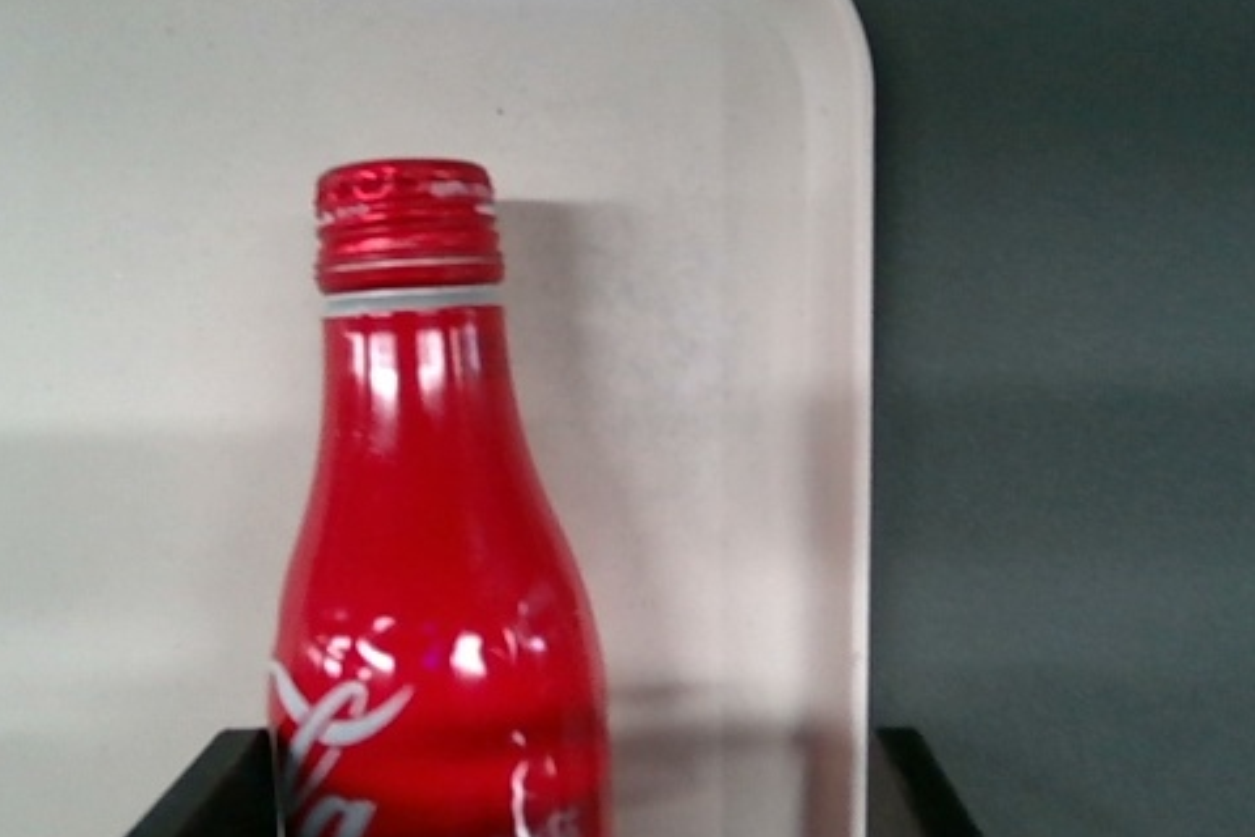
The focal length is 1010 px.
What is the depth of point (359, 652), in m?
0.136
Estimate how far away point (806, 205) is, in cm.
19.0
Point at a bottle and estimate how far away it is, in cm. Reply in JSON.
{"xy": [435, 676], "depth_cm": 13.6}
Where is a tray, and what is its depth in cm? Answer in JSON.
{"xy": [64, 105], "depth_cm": 18.2}
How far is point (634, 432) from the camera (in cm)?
19.1
